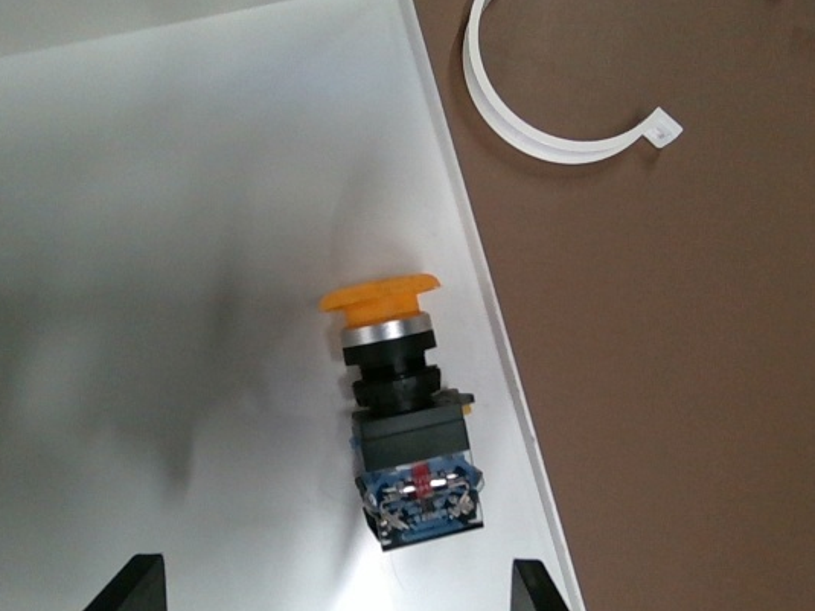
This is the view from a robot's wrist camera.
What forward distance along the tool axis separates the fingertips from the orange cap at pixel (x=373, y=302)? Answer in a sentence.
The along-axis distance from the fingertips to the orange cap at pixel (x=373, y=302) works out to 3.6 cm.
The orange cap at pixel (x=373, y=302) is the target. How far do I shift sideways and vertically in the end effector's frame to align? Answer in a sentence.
In the end effector's frame, pointing the fingers straight at the orange cap at pixel (x=373, y=302) calls for a shift of 0.8 cm right and 7.4 cm up.
